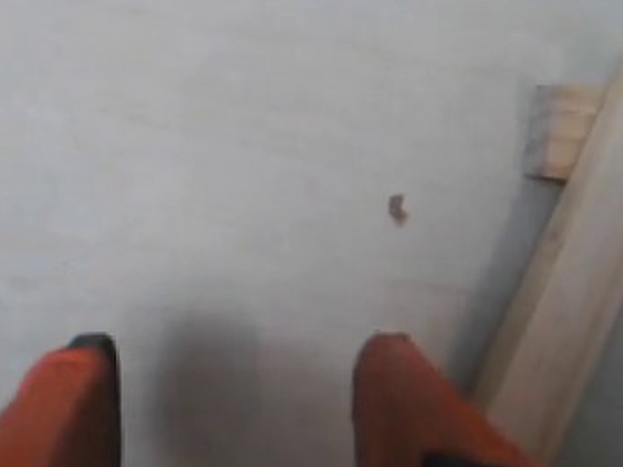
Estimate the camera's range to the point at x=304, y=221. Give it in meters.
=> 0.155
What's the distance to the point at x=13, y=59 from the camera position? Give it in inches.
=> 5.2
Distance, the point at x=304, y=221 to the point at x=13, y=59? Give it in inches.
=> 2.2
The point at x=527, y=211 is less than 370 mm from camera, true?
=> Yes
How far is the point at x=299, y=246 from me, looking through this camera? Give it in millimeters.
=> 155
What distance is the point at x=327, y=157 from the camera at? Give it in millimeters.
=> 156
